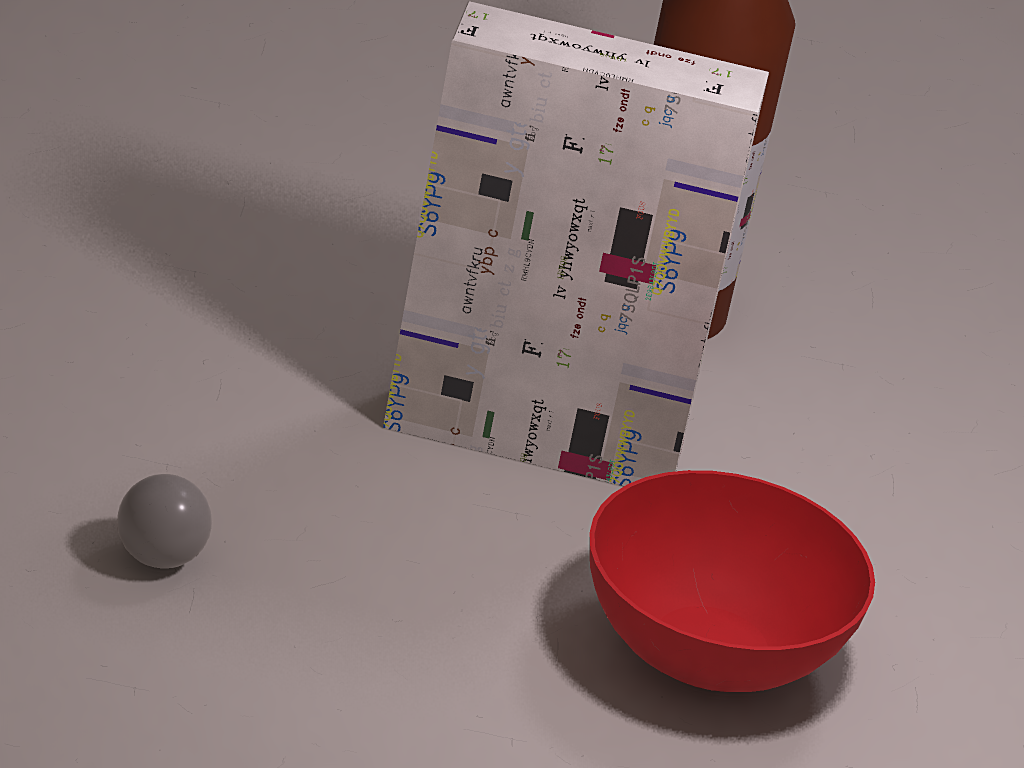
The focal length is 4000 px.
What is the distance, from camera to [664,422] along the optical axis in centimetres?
252.0

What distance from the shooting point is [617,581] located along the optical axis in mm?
2430

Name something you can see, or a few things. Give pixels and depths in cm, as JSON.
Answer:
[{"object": "bowl", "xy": [727, 578], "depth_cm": 246.9}]

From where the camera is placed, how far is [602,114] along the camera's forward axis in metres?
2.408

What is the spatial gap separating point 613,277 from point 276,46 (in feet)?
1.813

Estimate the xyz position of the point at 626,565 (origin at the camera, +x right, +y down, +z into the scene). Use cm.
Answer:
(7.0, 11.1, 244.2)

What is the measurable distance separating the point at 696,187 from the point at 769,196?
1.500 feet

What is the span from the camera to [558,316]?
2492mm

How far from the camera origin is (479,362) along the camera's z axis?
252.1cm

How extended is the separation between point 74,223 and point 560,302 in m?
0.393

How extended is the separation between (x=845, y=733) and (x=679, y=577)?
0.502 feet

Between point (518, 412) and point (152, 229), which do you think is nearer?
point (518, 412)

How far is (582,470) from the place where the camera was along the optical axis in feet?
8.372

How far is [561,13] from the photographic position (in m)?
3.045

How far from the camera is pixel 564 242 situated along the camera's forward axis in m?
2.462

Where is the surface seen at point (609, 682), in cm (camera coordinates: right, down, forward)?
(5.8, 17.8, 238.7)

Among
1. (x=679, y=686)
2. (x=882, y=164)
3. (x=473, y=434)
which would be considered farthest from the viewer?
(x=882, y=164)

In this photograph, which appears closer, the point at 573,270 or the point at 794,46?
the point at 573,270
